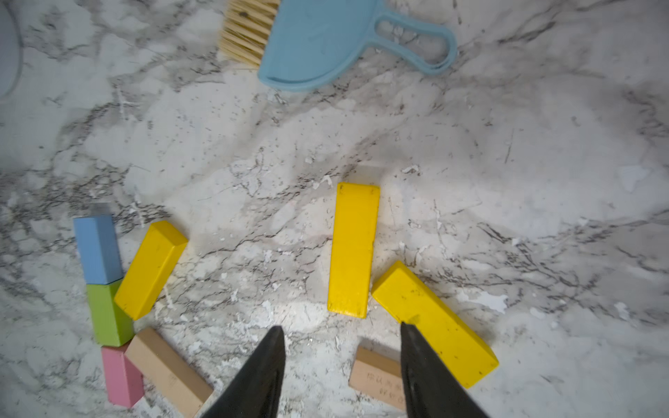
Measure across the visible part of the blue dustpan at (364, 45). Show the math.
Physical span: about 12.7 cm
Edge pixels: (266, 45), (456, 45)
Span in pixels = 456 - 266 = 190 px
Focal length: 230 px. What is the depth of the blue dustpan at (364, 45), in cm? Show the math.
Depth = focal length * physical span / span in pixels = 230 * 12.7 / 190 = 15.4 cm
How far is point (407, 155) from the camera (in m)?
0.164
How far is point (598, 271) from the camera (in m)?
0.150
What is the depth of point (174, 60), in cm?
18.9
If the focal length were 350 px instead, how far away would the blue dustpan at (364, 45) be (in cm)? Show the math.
Depth = focal length * physical span / span in pixels = 350 * 12.7 / 190 = 23.4 cm
